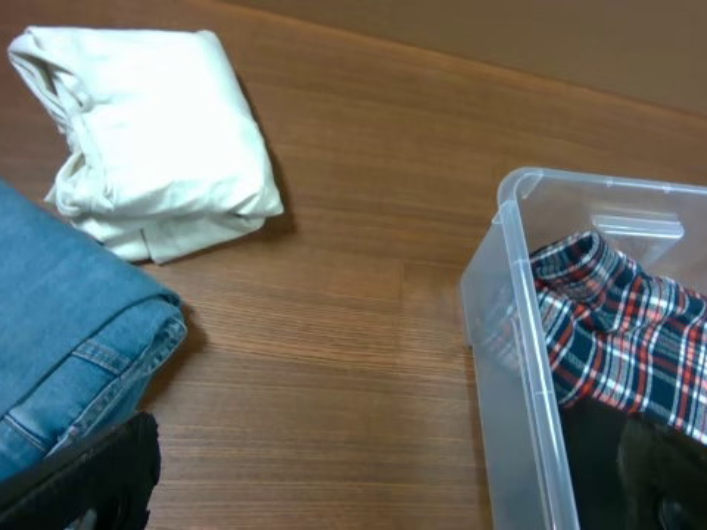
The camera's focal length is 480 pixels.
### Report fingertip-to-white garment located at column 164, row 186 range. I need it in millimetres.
302 mm

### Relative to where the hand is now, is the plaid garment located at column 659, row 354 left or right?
Right

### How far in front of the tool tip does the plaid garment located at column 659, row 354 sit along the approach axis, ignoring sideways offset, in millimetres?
239 mm

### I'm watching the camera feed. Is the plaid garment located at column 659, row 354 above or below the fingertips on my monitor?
Above

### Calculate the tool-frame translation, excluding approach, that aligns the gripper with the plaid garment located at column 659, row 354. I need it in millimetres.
Right: 212 mm; down: 158 mm

